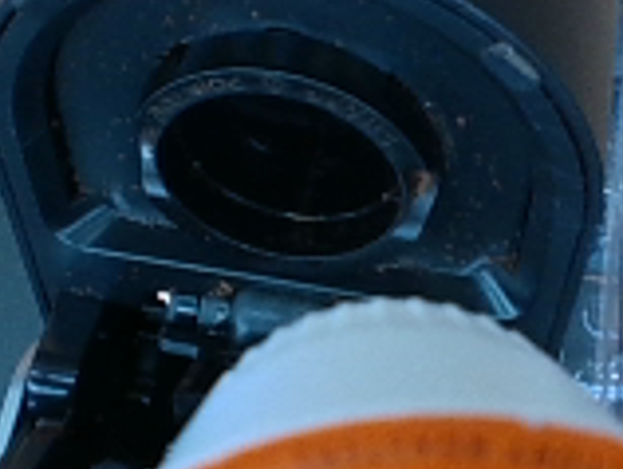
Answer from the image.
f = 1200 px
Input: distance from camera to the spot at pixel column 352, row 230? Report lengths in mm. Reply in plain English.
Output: From where the picture was taken, the spot at pixel column 352, row 230 is about 245 millimetres away.
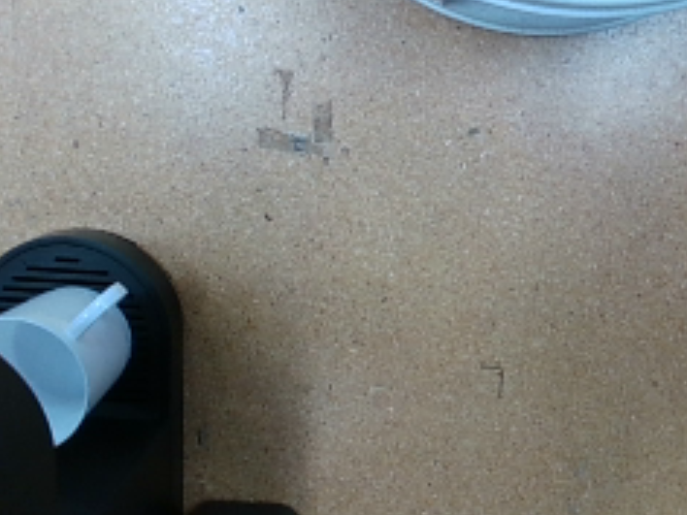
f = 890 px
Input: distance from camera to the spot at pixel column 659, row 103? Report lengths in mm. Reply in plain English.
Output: From where the picture was taken, the spot at pixel column 659, row 103 is about 513 millimetres away.
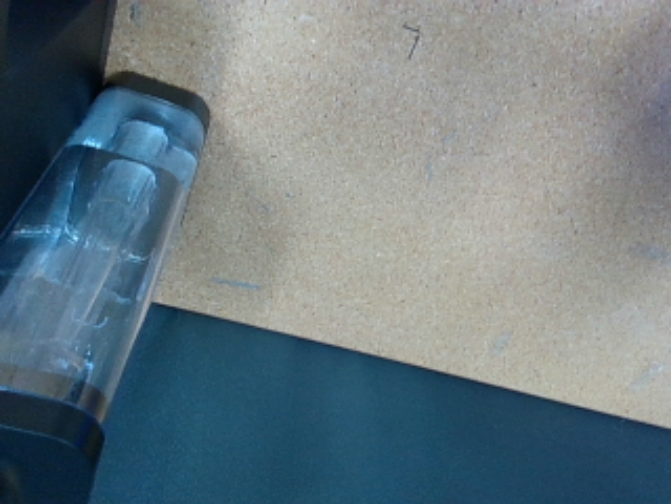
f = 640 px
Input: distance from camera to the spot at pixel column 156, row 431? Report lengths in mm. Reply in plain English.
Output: From where the picture was taken, the spot at pixel column 156, row 431 is about 499 millimetres away.
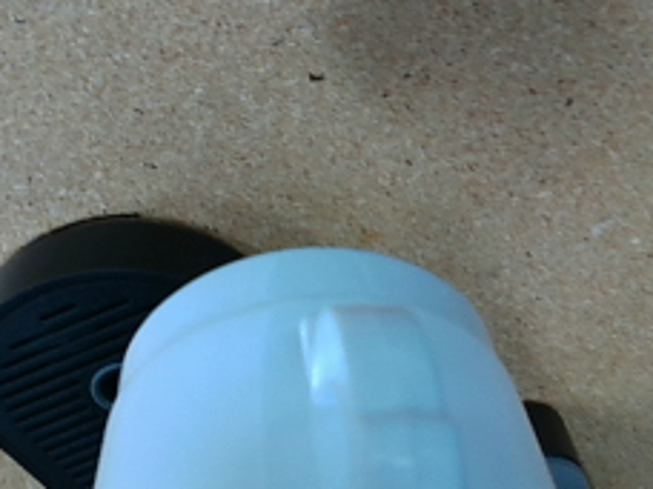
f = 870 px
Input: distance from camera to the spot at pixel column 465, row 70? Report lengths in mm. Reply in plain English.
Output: From where the picture was taken, the spot at pixel column 465, row 70 is about 288 millimetres away.
